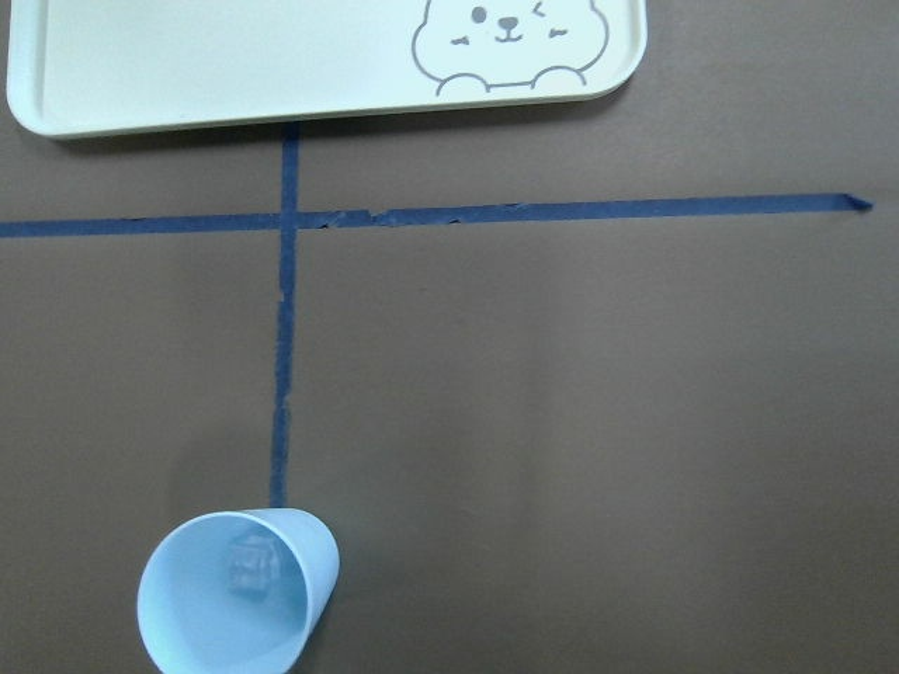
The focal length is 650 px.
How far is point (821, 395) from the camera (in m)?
0.340
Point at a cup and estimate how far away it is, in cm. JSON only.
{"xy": [235, 583], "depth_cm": 34.5}
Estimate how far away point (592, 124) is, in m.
0.368
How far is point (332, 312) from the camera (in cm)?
37.1
